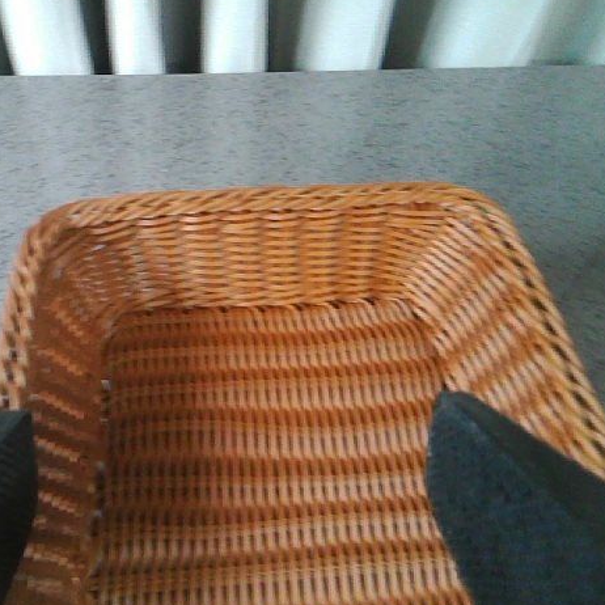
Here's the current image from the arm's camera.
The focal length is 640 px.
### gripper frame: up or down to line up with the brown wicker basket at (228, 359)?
down

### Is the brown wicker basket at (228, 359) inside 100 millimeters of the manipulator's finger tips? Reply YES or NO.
NO

